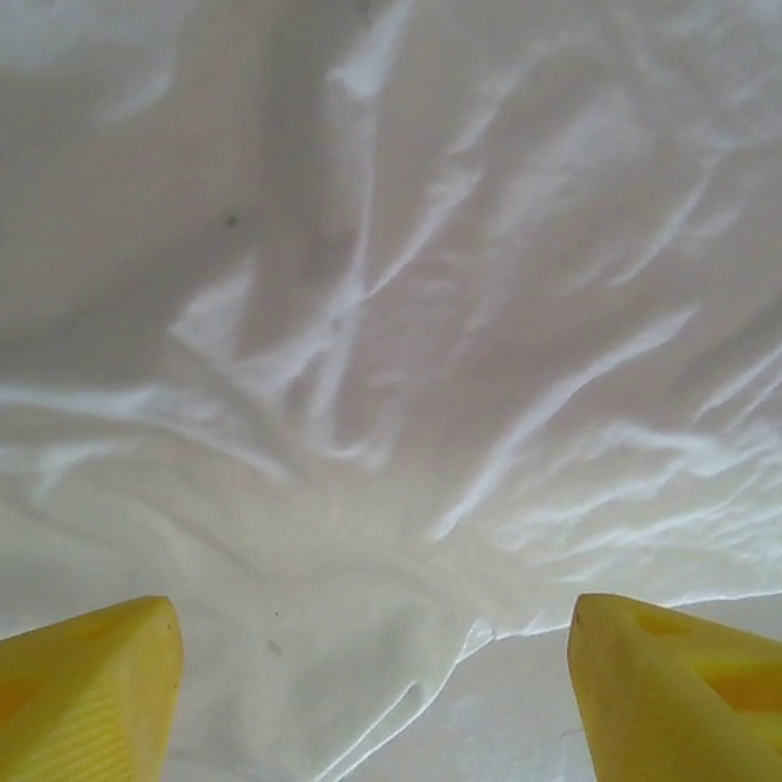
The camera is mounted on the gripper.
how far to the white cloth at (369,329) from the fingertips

Distance from the claw tips to the white cloth at (369,329) is estimated at 127 mm.

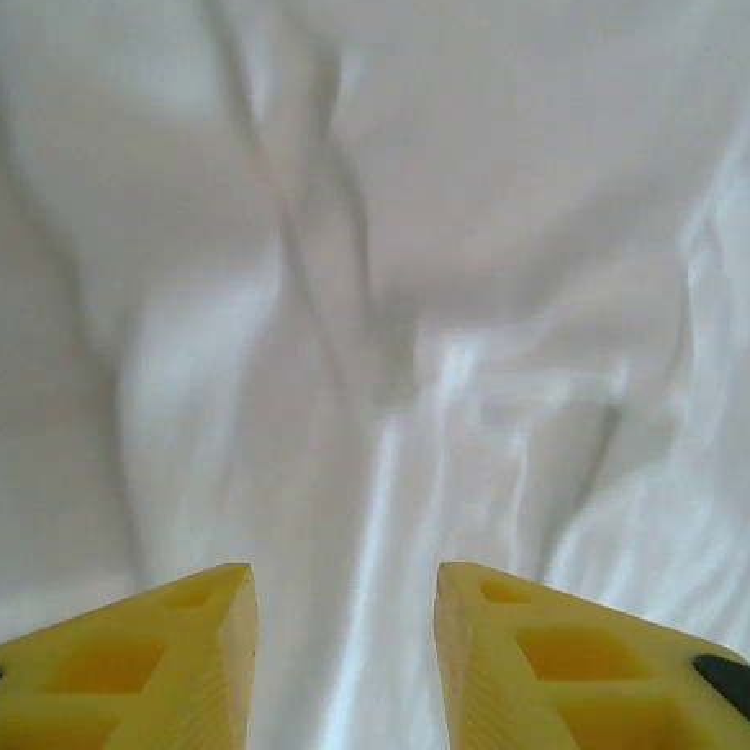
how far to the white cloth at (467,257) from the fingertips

Distance from the claw tips to the white cloth at (467,257) is estimated at 92 mm.

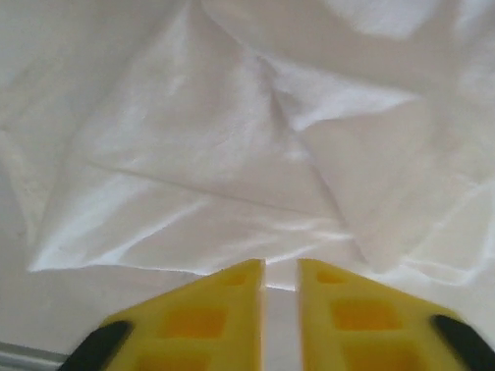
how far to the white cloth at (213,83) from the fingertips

Distance from the claw tips to the white cloth at (213,83) is estimated at 68 mm.

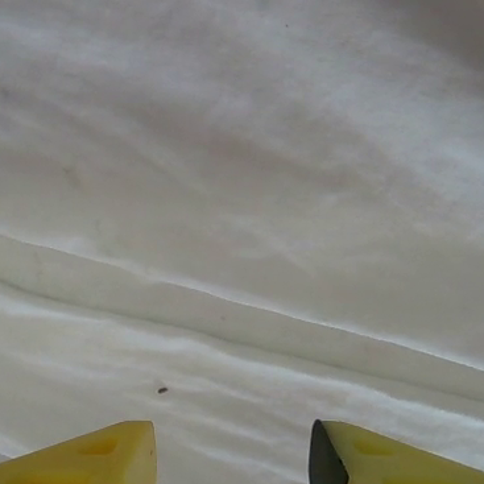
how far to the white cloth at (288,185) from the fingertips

Distance from the claw tips to the white cloth at (288,185) is estimated at 89 mm.

